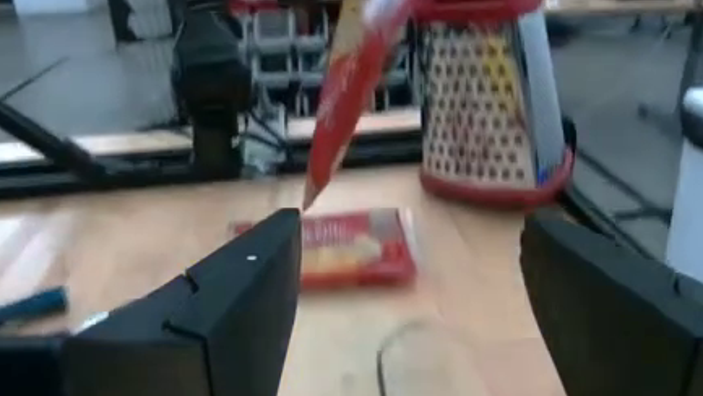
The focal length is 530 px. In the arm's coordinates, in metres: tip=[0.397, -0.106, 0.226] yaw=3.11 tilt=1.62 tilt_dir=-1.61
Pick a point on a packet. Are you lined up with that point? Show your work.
Packet: pixel (356, 72)
Going straight down, the gripper lands: below the image
Offset right in the image ~ -0.011 m
Offset up in the image ~ 0.143 m
Image right, in the arm's axes = (cos(yaw), sin(yaw)) = (cos(3.11), sin(3.11)) = (-1.000, 0.032)
Image up, in the arm's axes = (-sin(yaw), cos(yaw)) = (-0.032, -1.000)
Move = offset right * image right + offset up * image up = -0.011 * (-1.000, 0.032) + 0.143 * (-0.032, -1.000) = (0.006, -0.143) m
Target = tip + move = (0.397, -0.106) + (0.006, -0.143) = (0.403, -0.249) m
Distance to move = sqrt(0.006**2 + (-0.143)**2) = 0.143 m
Lined up (within 0.02 m)? 0.143 >= 0.02, so no
